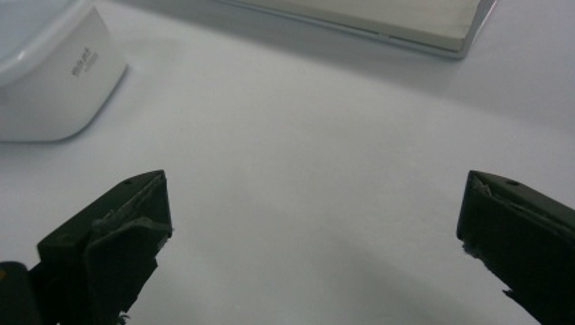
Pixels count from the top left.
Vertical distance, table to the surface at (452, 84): 0.0 centimetres
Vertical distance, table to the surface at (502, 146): 0.0 centimetres
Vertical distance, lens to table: 14.7 centimetres
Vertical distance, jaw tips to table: 5.0 centimetres
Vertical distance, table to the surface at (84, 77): 2.7 centimetres
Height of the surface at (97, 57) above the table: 2.9 centimetres
